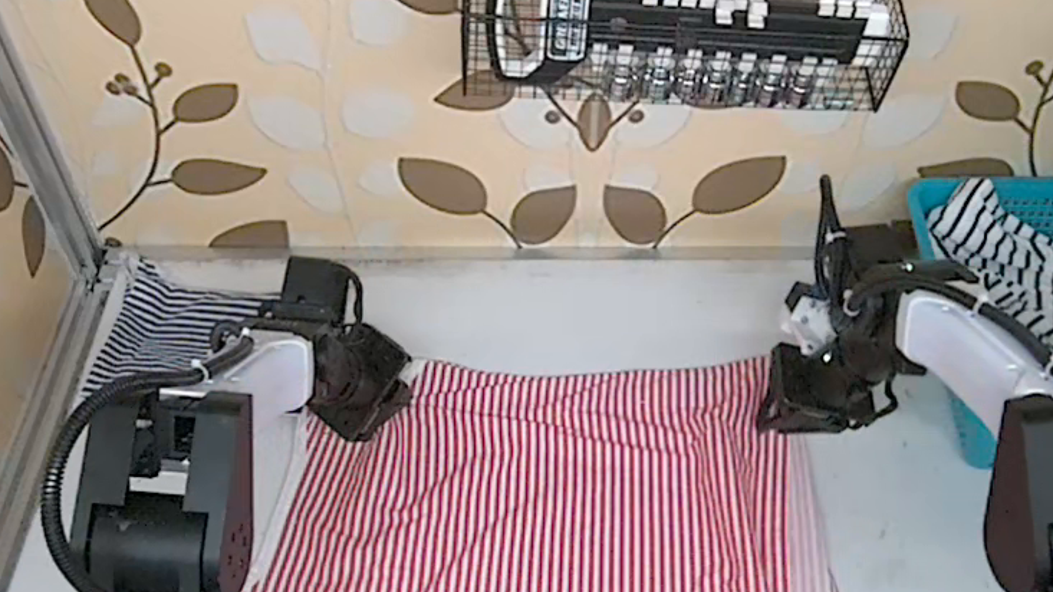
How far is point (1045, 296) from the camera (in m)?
1.112
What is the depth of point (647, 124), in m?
1.123
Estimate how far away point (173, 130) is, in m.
1.137
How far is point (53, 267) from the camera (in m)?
1.215
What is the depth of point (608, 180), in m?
1.189
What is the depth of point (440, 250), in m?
1.259
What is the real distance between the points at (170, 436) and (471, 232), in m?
0.634
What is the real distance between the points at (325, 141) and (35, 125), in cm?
30.0
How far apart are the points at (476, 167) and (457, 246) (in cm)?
11.7
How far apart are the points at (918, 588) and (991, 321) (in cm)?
32.8
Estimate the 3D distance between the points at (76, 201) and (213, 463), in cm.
71.1
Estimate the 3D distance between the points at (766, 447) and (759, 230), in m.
0.289
